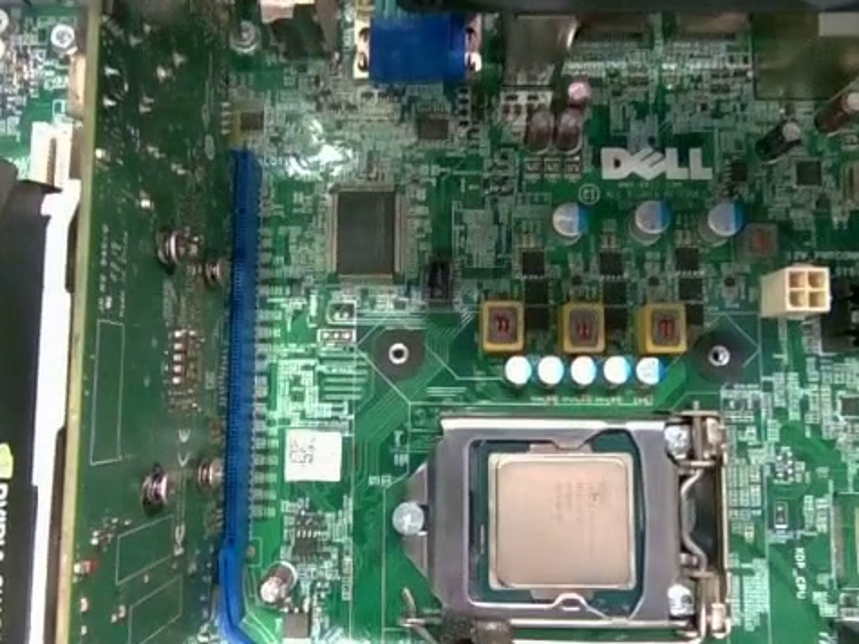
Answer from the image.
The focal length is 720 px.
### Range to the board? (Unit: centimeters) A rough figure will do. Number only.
16

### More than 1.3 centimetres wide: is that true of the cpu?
yep

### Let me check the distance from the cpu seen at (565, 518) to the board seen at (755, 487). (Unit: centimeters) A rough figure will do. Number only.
5

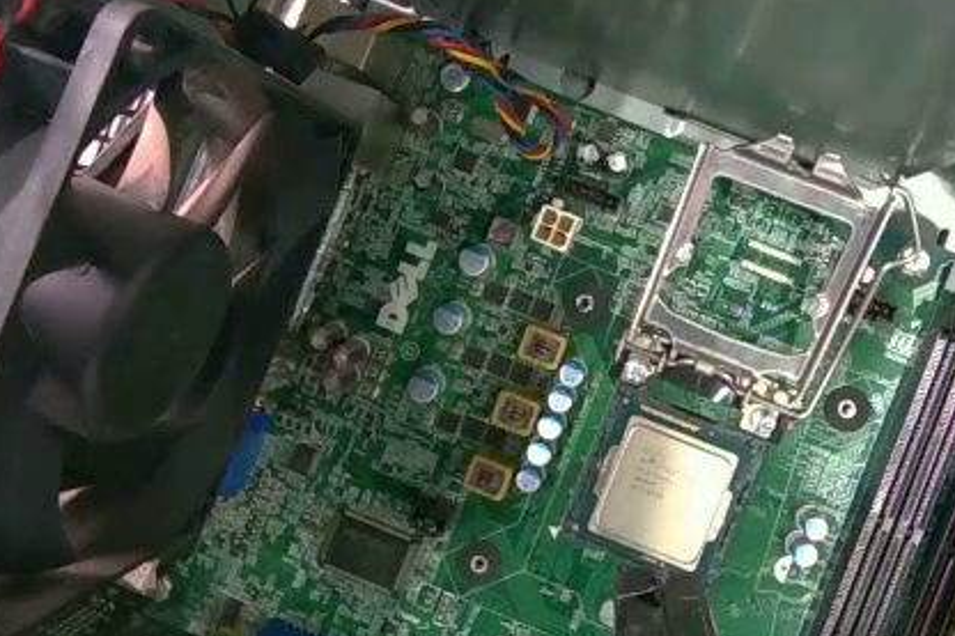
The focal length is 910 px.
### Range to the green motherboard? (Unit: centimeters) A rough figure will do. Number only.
24

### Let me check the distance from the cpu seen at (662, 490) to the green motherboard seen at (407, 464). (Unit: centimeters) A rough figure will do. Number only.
7

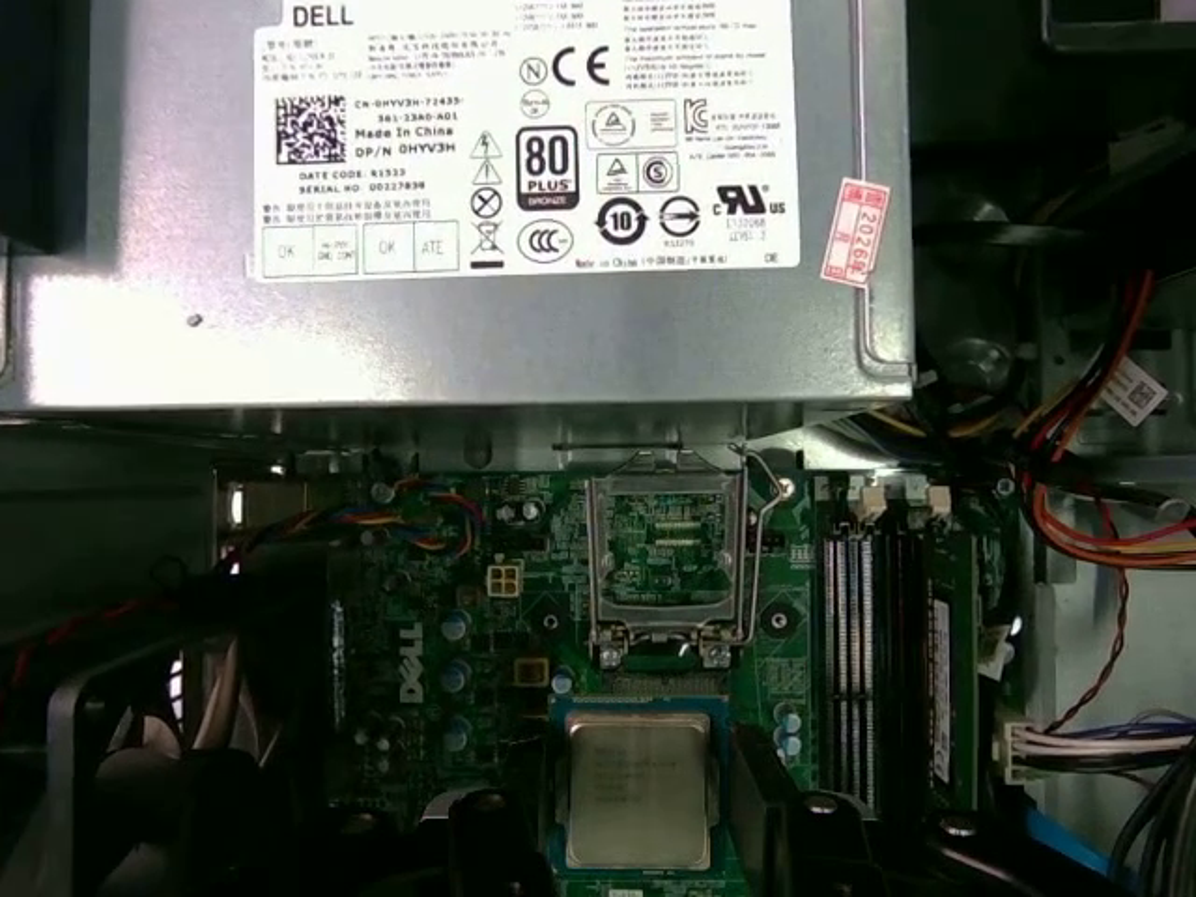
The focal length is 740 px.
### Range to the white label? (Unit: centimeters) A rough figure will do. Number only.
10

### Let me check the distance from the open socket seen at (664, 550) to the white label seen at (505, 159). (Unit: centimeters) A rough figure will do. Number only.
16

